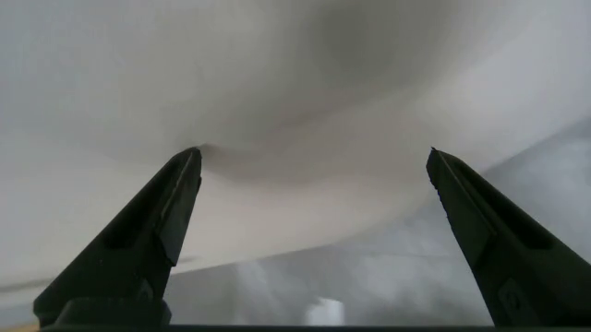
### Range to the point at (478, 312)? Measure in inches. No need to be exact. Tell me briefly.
The camera is separated from the point at (478, 312) by 23in.

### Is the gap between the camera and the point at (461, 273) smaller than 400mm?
No.

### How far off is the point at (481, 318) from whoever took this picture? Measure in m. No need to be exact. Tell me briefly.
The camera is separated from the point at (481, 318) by 0.58m.

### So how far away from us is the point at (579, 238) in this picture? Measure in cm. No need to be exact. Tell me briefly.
The distance from the camera to the point at (579, 238) is 50cm.

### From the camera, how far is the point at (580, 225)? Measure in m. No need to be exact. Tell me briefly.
Along the camera's viewing axis, the point at (580, 225) is 0.50m out.

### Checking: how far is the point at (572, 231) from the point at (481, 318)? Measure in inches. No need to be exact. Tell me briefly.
Measured in 3D, the distance from the point at (572, 231) to the point at (481, 318) is 9in.

